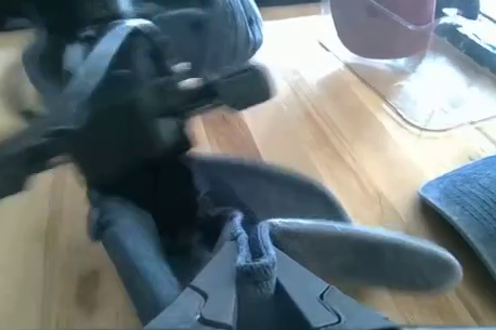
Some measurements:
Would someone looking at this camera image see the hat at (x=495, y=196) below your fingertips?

No.

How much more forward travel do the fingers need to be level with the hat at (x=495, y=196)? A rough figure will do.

12 centimetres.

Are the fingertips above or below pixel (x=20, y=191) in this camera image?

Below.

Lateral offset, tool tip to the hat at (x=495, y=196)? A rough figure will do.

Right by 17 centimetres.

